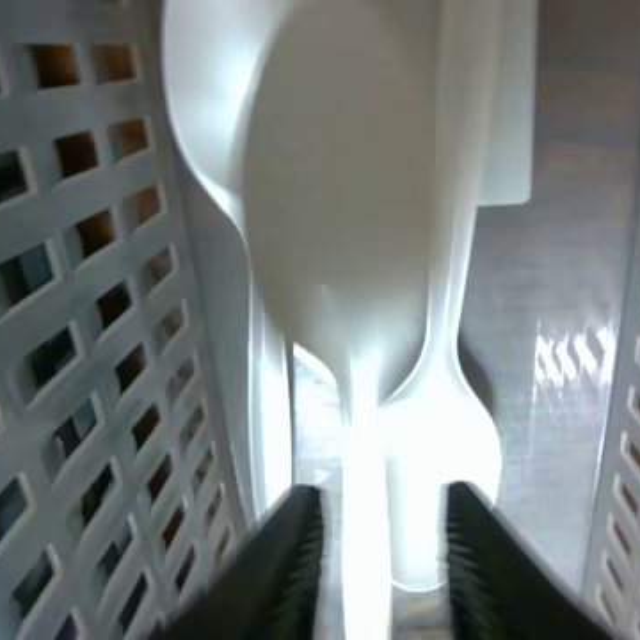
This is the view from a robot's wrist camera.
Is it a move to the right to line the TCP up with the spoon @ [443, 445]? True or false?
True
What's the approach distance from the fingertips to the spoon @ [443, 445], in centimeters?
Around 5.4 centimeters forward.
